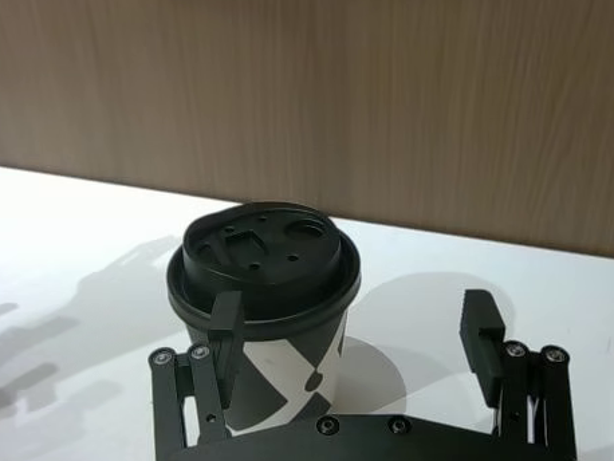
Question: What is the distance between the point at (298, 278) and the point at (65, 229), measured point to point?
1. 20.6 cm
2. 33.0 cm
3. 53.0 cm
4. 12.8 cm
Answer: 2

Question: Would you say the point at (101, 314) is behind the point at (65, 229), depth-wise, from the camera's view?
1. No
2. Yes
Answer: 1

Question: Estimate the camera's range to the point at (56, 23).
1. 131.4 cm
2. 78.8 cm
3. 47.2 cm
Answer: 3

